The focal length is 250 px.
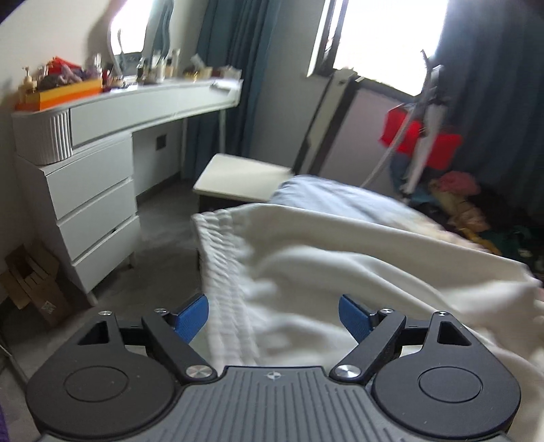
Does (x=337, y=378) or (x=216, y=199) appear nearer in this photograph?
(x=337, y=378)

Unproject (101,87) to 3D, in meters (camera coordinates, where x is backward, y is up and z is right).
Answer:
(-0.573, 0.484, -0.563)

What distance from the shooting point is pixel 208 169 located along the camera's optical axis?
103.0 cm

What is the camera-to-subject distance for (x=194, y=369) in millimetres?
62

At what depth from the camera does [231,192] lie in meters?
0.904

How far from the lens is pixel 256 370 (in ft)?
0.206

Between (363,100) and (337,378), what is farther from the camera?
(363,100)

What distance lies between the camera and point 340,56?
134.0 cm

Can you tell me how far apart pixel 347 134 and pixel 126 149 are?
1274 millimetres

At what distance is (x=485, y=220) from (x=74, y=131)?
1.796 m

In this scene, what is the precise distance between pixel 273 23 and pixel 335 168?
1.060 m

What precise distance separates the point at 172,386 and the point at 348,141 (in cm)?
165.3

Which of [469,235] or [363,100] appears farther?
[363,100]

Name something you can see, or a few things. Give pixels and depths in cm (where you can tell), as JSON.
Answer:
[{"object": "chair", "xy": [241, 177], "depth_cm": 101.2}, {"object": "cream knitted garment", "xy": [340, 258]}, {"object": "red box", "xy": [409, 138], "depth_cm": 96.6}, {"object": "ribbed hem", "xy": [224, 272]}]

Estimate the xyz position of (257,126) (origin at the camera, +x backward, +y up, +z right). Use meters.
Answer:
(-1.644, 0.755, -0.116)

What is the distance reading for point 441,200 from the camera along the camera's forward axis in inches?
45.24

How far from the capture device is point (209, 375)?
6.0cm

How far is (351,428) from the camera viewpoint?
41 mm
